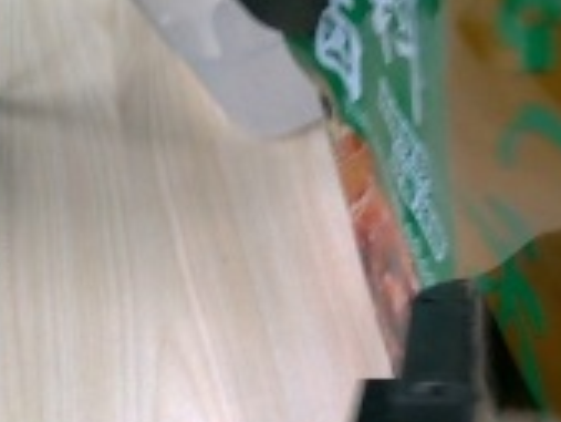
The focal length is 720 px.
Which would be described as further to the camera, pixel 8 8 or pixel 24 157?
pixel 8 8

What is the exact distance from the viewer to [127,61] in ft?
1.31

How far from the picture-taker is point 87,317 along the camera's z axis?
0.30 meters

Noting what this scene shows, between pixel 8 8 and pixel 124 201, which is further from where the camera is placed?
pixel 8 8

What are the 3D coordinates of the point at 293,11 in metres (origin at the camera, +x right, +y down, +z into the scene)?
(0.004, -0.040, 0.154)

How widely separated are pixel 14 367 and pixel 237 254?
0.09 m

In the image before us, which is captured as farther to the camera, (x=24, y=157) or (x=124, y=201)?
(x=24, y=157)

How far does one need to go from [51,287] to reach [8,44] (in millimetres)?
190

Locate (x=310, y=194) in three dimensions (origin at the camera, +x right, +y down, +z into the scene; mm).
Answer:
(13, -6, 295)

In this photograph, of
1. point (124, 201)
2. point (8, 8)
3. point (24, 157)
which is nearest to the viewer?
point (124, 201)

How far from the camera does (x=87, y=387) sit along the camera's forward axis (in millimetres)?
275

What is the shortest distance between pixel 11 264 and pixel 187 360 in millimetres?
107

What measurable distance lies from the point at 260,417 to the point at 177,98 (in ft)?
0.59

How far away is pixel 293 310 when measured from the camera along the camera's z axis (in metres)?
0.26

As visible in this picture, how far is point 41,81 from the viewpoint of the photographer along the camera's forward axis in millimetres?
417

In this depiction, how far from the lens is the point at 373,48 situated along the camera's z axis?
0.14m

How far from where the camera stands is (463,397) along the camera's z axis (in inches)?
2.94

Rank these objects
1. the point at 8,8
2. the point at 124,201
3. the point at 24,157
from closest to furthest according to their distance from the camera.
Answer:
the point at 124,201
the point at 24,157
the point at 8,8

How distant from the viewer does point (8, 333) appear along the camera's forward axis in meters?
0.31

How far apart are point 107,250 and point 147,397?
0.08 metres

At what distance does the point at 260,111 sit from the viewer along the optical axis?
0.30 meters

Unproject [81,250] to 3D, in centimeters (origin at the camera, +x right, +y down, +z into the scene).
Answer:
(-7.9, 1.8, 32.3)
